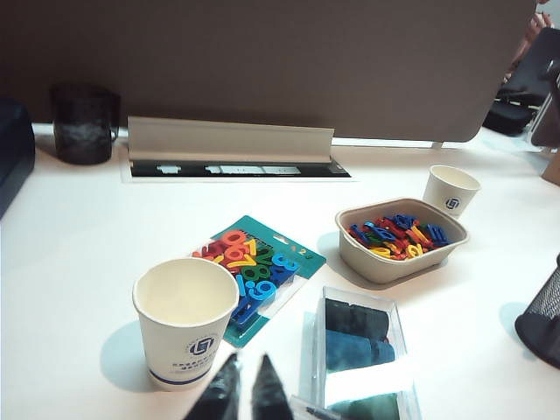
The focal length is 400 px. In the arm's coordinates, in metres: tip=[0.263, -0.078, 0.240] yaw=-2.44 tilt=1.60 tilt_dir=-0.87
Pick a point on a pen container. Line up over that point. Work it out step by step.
Pen container: at (362, 371)
Going straight down, the gripper lands: below the picture
Gap right in the picture ≈ 0.094 m
Gap up in the picture ≈ 0.159 m
Picture right, in the arm's axes = (cos(yaw), sin(yaw)) = (cos(-2.44), sin(-2.44)) = (-0.764, -0.645)
Picture up, in the arm's axes = (-sin(yaw), cos(yaw)) = (0.645, -0.764)
Move = gap right × picture right + gap up × picture up = 0.094 × (-0.764, -0.645) + 0.159 × (0.645, -0.764) = (0.031, -0.182) m
New position = tip + move = (0.263, -0.078) + (0.031, -0.182) = (0.294, -0.260) m
Distance to move = √(0.031² + (-0.182)²) = 0.185 m
Lined up already (within 0.02 m)? 0.185 ≥ 0.02, so no
